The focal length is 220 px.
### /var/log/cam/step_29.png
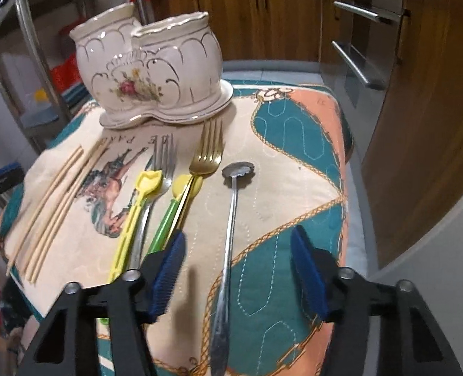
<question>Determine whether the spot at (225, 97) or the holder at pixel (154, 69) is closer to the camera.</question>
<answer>The holder at pixel (154, 69)</answer>
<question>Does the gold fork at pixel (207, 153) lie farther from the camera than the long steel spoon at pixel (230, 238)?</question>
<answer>Yes</answer>
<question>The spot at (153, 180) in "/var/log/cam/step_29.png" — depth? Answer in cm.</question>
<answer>18.8 cm</answer>
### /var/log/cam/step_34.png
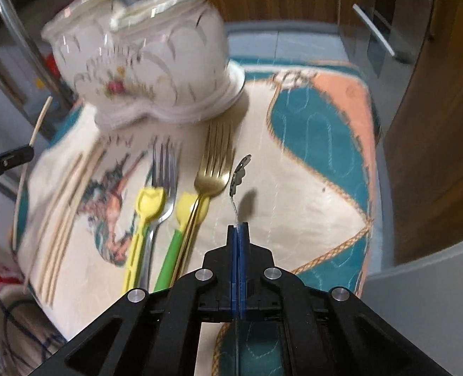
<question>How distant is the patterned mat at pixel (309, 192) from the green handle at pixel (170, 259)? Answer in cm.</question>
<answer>10.8 cm</answer>
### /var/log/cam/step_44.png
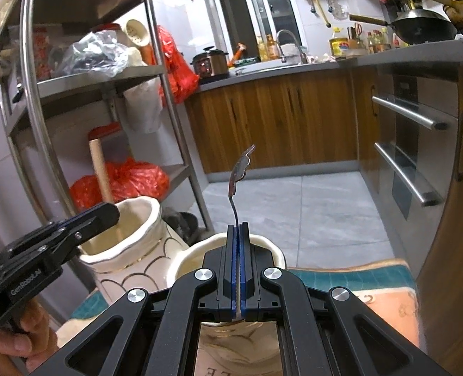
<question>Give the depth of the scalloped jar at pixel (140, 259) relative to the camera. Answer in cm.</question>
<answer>13.3 cm</answer>
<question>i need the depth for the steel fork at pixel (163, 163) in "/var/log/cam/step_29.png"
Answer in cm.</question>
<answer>20.6 cm</answer>
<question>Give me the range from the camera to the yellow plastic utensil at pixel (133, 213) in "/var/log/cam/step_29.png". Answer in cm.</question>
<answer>16.4 cm</answer>
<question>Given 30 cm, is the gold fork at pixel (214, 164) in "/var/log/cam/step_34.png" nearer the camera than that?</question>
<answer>Yes</answer>
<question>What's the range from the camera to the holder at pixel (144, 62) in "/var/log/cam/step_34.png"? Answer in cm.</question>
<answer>12.5 cm</answer>
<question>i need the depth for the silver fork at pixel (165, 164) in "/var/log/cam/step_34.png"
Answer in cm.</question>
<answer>18.8 cm</answer>
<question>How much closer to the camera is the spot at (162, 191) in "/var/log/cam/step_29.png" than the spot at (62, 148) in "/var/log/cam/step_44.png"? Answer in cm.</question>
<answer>48.8 cm</answer>
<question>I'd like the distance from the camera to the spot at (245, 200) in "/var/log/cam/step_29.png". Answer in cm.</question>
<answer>16.6 cm</answer>
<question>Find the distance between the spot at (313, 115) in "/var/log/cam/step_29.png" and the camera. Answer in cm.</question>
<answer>22.1 cm</answer>
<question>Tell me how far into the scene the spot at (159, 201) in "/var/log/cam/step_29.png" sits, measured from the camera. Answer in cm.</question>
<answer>17.7 cm</answer>
